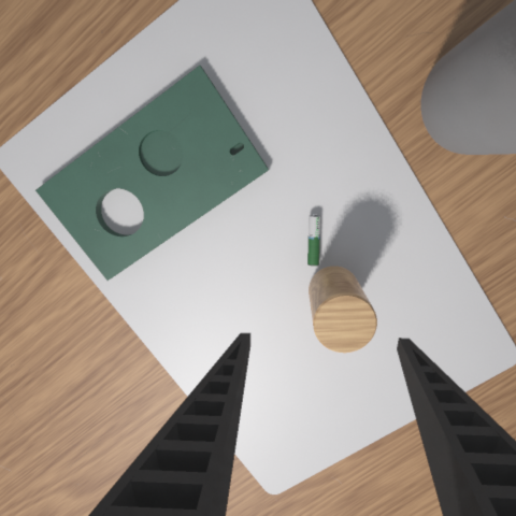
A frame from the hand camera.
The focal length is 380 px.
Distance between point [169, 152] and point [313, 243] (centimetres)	14.4
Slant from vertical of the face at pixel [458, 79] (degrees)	1
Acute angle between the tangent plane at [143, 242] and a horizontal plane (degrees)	0
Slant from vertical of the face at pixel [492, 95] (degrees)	0
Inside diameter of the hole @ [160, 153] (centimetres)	3.7
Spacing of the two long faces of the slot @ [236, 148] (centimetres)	0.6
